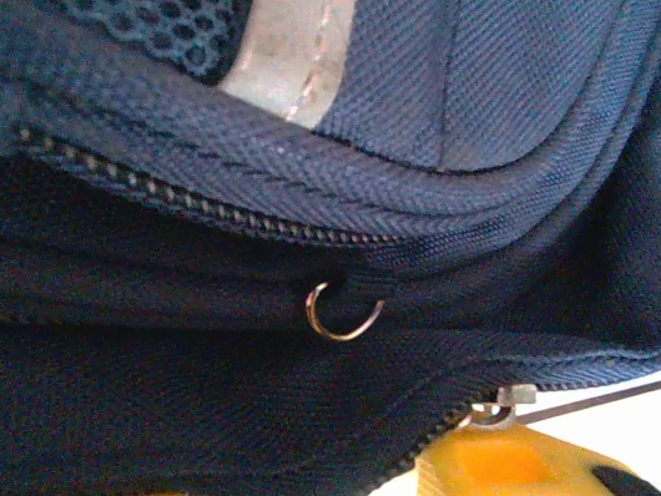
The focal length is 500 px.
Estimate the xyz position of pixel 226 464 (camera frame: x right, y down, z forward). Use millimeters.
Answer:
(-15, 31, 70)

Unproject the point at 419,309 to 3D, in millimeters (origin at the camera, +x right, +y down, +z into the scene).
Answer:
(16, 11, 92)

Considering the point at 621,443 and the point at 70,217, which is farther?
the point at 621,443

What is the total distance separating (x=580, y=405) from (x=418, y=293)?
10.3 centimetres

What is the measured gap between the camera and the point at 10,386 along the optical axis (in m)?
0.060

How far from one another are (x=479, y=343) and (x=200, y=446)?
4.5 cm

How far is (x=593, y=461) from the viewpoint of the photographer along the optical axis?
67 millimetres

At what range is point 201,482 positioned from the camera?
61mm

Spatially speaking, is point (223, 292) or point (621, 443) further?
point (621, 443)

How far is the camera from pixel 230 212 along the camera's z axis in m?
0.066

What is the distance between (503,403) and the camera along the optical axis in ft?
0.257

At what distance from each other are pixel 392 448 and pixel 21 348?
0.053 meters

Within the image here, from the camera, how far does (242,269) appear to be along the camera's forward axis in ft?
0.254

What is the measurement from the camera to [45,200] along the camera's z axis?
6.1 cm

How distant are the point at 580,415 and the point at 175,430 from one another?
0.141 metres

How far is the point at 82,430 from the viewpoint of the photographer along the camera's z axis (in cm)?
6.1

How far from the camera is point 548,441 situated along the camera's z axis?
7.2 cm

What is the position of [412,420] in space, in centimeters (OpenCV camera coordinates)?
(1.2, 2.6, 7.6)
